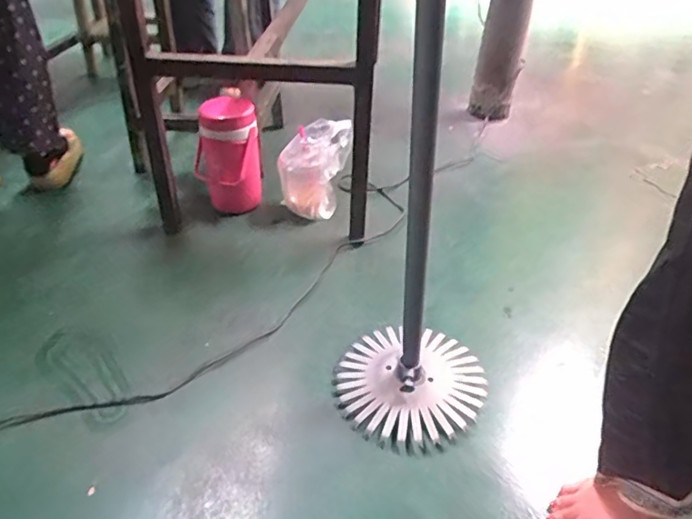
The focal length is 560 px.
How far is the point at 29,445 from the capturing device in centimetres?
68.8

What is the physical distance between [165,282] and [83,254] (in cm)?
19.2

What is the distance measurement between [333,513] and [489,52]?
1351mm

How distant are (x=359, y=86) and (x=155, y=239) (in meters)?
0.50

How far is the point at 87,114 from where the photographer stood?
1.57 metres

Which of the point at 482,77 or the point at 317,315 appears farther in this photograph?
the point at 482,77

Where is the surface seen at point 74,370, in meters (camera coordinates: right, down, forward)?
(-0.398, 0.162, 0.790)

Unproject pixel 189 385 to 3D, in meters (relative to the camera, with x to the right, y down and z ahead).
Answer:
(-0.222, 0.179, 0.771)

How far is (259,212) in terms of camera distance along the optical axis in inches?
46.33

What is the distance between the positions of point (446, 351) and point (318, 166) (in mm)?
460

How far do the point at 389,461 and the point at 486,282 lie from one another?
0.43m

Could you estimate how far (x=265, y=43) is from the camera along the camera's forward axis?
100.7cm

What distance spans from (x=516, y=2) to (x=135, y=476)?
4.768ft

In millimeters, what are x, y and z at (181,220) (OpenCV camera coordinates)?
(-346, -81, 1154)

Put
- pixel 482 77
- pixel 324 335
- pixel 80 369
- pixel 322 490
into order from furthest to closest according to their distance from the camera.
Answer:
pixel 482 77
pixel 324 335
pixel 80 369
pixel 322 490

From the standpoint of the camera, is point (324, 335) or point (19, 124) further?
point (19, 124)

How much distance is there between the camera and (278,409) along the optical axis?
76.7cm

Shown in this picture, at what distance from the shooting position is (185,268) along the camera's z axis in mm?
1014

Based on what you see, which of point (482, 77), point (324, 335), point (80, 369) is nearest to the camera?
point (80, 369)

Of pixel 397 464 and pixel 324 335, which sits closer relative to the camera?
pixel 397 464

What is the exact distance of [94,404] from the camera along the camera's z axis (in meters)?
0.74

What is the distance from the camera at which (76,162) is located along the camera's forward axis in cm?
132.2

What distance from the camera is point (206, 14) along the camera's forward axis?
180.5 cm
